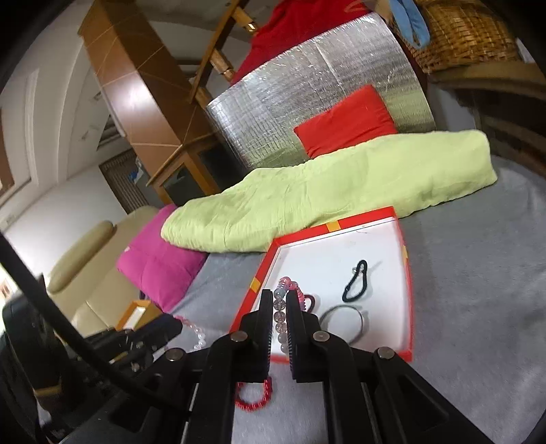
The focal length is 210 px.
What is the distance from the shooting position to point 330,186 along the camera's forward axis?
1.384 feet

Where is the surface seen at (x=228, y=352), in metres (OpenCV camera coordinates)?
(-0.018, 0.042, 0.068)

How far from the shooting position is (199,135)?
0.967 meters

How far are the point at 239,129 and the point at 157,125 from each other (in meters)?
0.442

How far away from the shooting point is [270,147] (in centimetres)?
98.0

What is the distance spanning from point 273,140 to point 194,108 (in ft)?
1.759

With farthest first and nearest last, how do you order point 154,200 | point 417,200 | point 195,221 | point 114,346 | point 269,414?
point 154,200 → point 195,221 → point 417,200 → point 269,414 → point 114,346

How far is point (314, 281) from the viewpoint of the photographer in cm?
33.4

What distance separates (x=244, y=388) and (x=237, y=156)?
41.35 inches

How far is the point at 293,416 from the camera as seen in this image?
0.564 ft

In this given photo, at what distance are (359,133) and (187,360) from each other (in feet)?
2.775

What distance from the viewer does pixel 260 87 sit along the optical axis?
77.0 centimetres

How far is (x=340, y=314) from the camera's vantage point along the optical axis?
0.834 feet

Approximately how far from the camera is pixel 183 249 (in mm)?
625

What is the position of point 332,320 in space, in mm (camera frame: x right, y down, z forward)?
(73, 105, 253)

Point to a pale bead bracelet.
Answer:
[280,311]

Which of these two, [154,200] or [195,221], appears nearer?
[195,221]

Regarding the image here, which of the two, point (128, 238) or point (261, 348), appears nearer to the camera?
point (261, 348)
